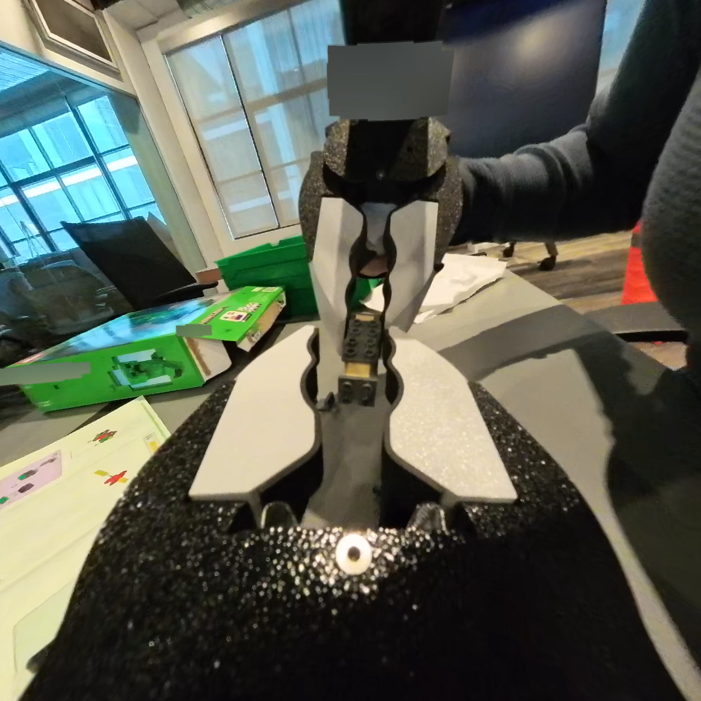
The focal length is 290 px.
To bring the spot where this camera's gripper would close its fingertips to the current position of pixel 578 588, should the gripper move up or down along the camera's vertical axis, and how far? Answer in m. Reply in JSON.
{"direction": "down", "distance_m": 0.049}

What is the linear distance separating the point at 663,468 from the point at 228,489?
0.23 meters

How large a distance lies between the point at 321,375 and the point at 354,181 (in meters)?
0.22

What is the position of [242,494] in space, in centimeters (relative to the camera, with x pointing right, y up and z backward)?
(-2.3, -3.1, -6.2)

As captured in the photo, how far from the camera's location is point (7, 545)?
0.22m

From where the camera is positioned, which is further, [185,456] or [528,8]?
[528,8]

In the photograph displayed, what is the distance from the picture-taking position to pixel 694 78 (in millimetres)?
192

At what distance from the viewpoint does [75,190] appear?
379.9 centimetres

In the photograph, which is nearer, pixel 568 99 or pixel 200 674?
pixel 200 674

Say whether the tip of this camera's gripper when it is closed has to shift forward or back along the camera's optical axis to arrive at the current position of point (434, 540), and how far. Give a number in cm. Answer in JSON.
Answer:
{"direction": "back", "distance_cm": 9.3}

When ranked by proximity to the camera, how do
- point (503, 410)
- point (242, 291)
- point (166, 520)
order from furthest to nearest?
point (242, 291)
point (503, 410)
point (166, 520)

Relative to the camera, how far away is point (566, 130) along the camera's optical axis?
7.198 feet

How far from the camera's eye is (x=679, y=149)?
0.480 ft

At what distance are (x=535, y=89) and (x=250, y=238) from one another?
3.42 meters

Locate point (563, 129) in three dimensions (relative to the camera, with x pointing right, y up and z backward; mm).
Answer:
(1591, 1646, -2193)

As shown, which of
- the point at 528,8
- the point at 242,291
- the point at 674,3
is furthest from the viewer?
the point at 528,8

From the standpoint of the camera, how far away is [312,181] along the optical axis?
176 mm

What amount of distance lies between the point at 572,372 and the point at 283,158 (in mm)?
4348

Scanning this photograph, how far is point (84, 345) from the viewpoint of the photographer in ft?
1.30

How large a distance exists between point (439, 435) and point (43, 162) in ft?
18.75

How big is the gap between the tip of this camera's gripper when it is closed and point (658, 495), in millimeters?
182

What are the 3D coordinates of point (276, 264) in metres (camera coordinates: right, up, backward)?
(-0.133, 0.154, -0.526)

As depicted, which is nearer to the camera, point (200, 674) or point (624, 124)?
point (200, 674)

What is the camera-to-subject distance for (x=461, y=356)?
0.32 meters

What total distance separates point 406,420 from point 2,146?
594.1 centimetres

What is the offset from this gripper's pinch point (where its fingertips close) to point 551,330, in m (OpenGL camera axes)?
(0.220, 0.013, -0.178)

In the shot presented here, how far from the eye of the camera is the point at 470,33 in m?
2.03
